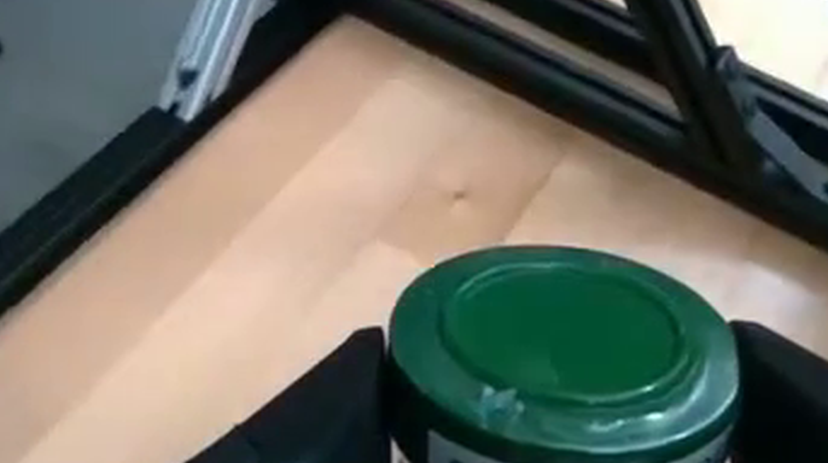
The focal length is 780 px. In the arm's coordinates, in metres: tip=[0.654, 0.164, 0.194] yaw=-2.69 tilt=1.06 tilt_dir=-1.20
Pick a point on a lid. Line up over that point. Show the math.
Lid: at (561, 358)
Spot straight below the gripper: (542, 372)
Error right in the picture ≈ -0.002 m
Error up in the picture ≈ -0.008 m
Picture right, in the arm's axes = (cos(yaw), sin(yaw)) = (cos(-2.69), sin(-2.69)) = (-0.900, -0.436)
Picture up, in the arm's axes = (-sin(yaw), cos(yaw)) = (0.436, -0.900)
Move = error right · picture right + error up · picture up = -0.002 · (-0.900, -0.436) + (-0.008) · (0.436, -0.900) = (-0.002, 0.008) m
New position = tip + move = (0.654, 0.164) + (-0.002, 0.008) = (0.652, 0.172) m
Distance to move = √((-0.002)² + 0.008²) = 0.008 m
Lined up before moving (within 0.02 m)? 0.008 < 0.02, so yes
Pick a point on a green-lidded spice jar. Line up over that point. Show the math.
Green-lidded spice jar: at (561, 437)
Spot straight below the gripper: (542, 372)
Error right in the picture ≈ -0.004 m
Error up in the picture ≈ -0.019 m
Picture right, in the arm's axes = (cos(yaw), sin(yaw)) = (cos(-2.69), sin(-2.69)) = (-0.900, -0.436)
Picture up, in the arm's axes = (-sin(yaw), cos(yaw)) = (0.436, -0.900)
Move = error right · picture right + error up · picture up = -0.004 · (-0.900, -0.436) + (-0.019) · (0.436, -0.900) = (-0.005, 0.019) m
New position = tip + move = (0.654, 0.164) + (-0.005, 0.019) = (0.649, 0.183) m
Distance to move = √((-0.005)² + 0.019²) = 0.01965 m
Lined up before moving (within 0.02 m)? 0.01965 < 0.02, so yes
